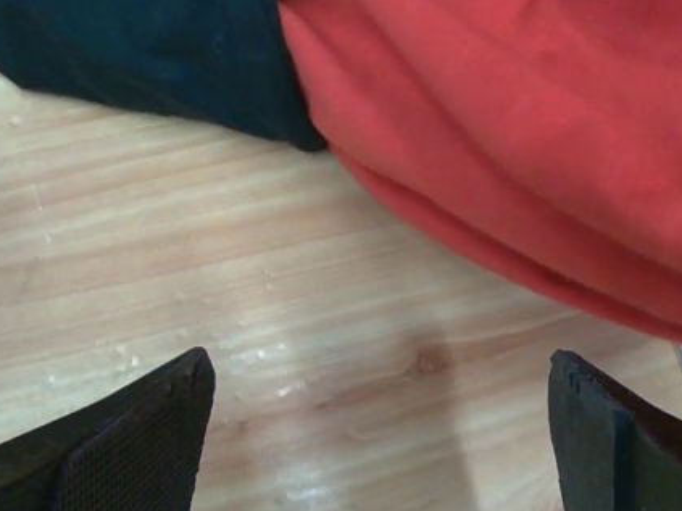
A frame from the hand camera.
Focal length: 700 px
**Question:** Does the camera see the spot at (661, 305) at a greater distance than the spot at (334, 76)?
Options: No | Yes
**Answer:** No

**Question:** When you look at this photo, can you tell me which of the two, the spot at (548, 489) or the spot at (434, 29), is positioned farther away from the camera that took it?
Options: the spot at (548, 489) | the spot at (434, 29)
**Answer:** the spot at (548, 489)

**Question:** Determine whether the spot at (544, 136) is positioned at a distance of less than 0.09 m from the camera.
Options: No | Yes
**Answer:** No

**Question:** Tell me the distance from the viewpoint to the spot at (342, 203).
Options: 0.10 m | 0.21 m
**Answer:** 0.21 m

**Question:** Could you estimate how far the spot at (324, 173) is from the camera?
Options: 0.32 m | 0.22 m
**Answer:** 0.22 m

